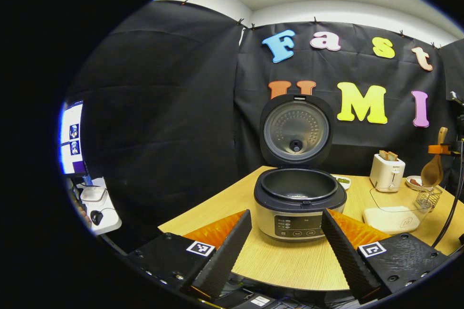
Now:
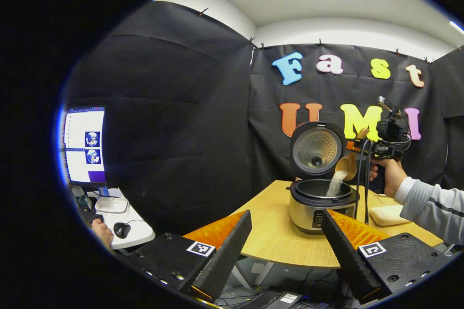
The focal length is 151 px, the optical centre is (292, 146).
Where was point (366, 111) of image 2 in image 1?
[367, 91]
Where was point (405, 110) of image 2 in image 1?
[412, 93]
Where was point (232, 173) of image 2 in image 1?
[216, 158]
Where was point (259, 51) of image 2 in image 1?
[249, 31]
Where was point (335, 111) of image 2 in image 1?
[330, 89]
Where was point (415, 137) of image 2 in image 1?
[422, 124]
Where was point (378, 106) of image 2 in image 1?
[383, 86]
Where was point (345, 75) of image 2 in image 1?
[343, 52]
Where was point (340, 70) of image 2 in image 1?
[337, 47]
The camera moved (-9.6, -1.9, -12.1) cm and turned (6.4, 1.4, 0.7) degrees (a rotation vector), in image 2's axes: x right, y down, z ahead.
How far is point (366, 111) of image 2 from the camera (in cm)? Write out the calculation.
Match in image 1: (367, 91)
Lens distortion: too large to triangulate
Depth by eye ≈ 104.0 cm
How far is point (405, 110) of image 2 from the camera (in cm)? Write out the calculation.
Match in image 1: (412, 93)
Lens distortion: too large to triangulate
Depth by eye ≈ 95.1 cm
